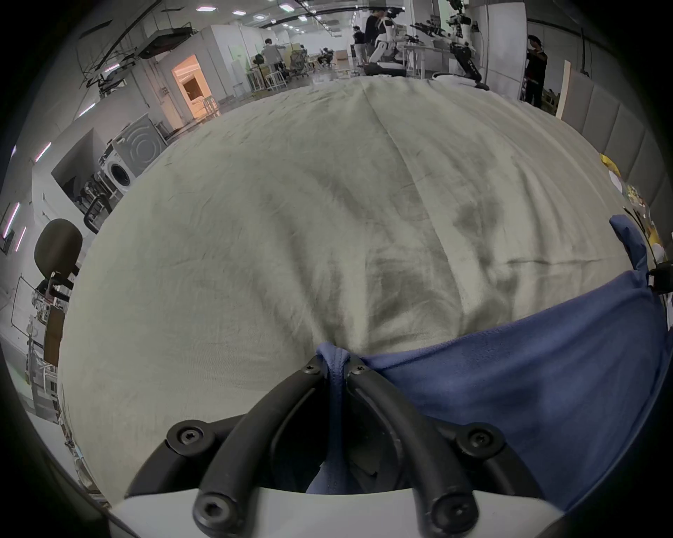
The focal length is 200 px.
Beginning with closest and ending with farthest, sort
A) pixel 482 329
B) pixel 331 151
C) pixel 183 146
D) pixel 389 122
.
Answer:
pixel 482 329, pixel 331 151, pixel 389 122, pixel 183 146

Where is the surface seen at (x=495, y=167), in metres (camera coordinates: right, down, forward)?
(0.161, -0.104, 0.142)

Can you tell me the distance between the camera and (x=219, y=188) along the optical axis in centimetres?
19.0

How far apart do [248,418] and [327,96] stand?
0.521m

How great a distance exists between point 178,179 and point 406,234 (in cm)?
37.5

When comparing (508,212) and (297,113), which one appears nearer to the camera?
(508,212)

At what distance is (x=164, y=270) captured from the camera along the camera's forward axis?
14.5 cm

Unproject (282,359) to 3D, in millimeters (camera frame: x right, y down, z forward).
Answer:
(-28, 47, 94)

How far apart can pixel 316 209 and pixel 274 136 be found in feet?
0.632

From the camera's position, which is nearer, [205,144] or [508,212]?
[508,212]

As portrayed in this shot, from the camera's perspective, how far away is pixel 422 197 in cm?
13.3

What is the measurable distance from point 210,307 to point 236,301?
23mm

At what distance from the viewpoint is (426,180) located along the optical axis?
14.2cm

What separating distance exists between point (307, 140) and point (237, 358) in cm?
23.8

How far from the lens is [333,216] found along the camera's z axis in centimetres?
13.6

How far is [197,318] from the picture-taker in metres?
0.113

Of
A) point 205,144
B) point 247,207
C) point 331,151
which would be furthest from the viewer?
point 205,144

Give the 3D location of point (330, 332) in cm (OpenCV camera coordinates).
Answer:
(-0.3, 3.3, 10.3)

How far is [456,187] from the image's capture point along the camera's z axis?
0.134 metres

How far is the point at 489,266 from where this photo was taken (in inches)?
3.96

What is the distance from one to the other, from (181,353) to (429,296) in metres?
0.164

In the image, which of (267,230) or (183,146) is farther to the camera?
(183,146)

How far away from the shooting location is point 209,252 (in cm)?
14.2
